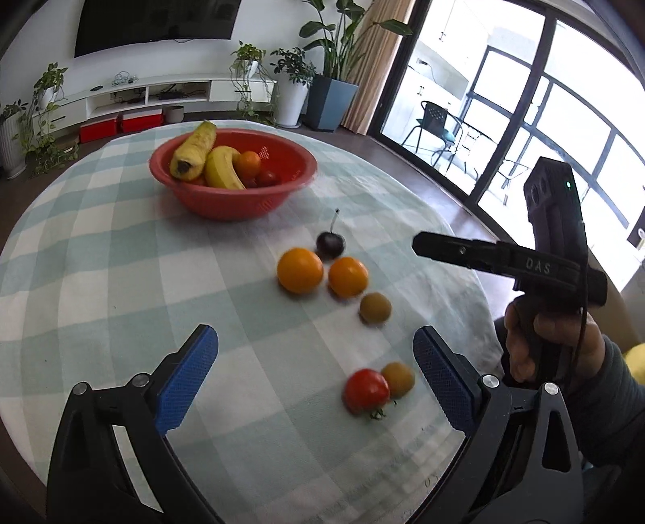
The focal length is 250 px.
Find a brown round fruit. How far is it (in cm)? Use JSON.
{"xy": [375, 310], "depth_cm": 20.5}
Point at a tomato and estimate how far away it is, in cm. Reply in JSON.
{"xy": [366, 394], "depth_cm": 14.5}
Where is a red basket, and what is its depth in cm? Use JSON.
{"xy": [283, 157], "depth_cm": 32.5}
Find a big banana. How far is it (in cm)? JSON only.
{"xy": [220, 175], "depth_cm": 24.0}
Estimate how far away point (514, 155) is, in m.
2.090
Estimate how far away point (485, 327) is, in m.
0.241
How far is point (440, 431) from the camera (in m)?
0.146
